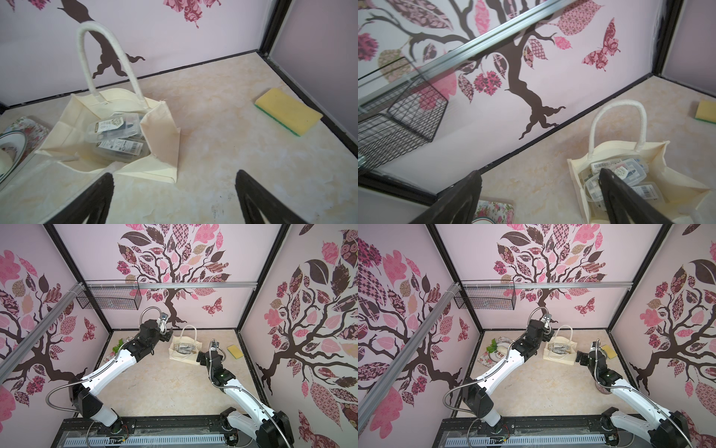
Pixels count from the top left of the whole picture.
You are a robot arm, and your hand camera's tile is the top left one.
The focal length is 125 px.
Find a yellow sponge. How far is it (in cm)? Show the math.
Pixel: (288, 112)
Edge pixels: (279, 123), (294, 98)
Size in pixels = √((294 − 279)² + (123 − 98)²) = 29 px
Real size ≈ 7.5 cm
Depth = focal length × real size ÷ size in pixels = 125 × 7.5 ÷ 29 = 32.3 cm
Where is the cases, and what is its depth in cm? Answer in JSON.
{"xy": [114, 126], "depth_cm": 27.1}
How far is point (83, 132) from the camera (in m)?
0.287
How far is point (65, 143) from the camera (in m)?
0.252
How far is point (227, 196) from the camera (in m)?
0.248
